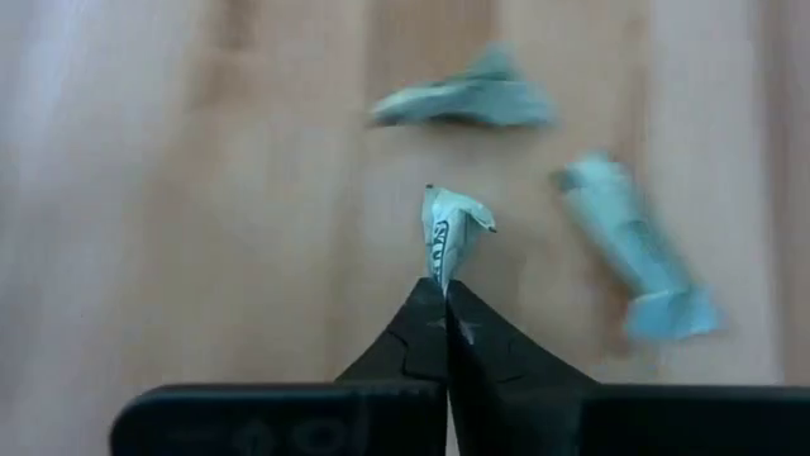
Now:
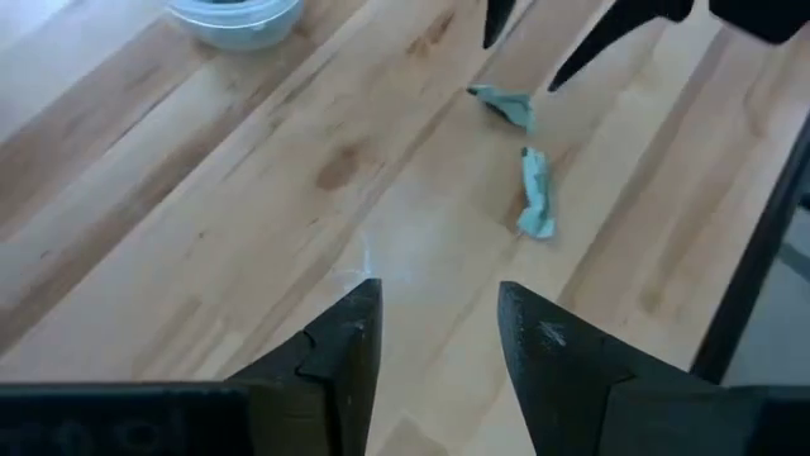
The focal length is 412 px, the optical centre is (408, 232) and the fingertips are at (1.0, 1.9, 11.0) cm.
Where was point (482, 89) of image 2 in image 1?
[408, 105]
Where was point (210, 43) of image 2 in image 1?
out of view
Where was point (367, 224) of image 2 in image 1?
out of view
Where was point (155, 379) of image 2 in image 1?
out of view
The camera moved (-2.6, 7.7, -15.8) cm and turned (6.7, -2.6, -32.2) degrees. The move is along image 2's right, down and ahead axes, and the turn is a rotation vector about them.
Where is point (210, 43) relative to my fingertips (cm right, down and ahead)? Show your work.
Match in image 1: out of view, so can't triangulate
Depth ≈ 25.3 cm
Right of the camera ≈ -12.3 cm
Down from the camera ≈ -11.8 cm
Offset = (right, down, depth) - fingertips = (-12.3, -11.8, 25.3) - (1.0, 1.9, 11.0) = (-13.3, -13.7, 14.3) cm
Is that point where the fingertips would close? no
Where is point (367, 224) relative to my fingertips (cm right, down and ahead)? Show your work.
Match in image 1: out of view, so can't triangulate
Depth ≈ 25.1 cm
Right of the camera = (x - centre x) · depth / focal length = (367 - 408) · 25.1 / 412 = -2.5 cm
Down from the camera = (y - centre y) · depth / focal length = (224 - 232) · 25.1 / 412 = -0.5 cm
Offset = (right, down, depth) - fingertips = (-2.5, -0.5, 25.1) - (1.0, 1.9, 11.0) = (-3.5, -2.4, 14.1) cm
Is that point where the fingertips would close? no
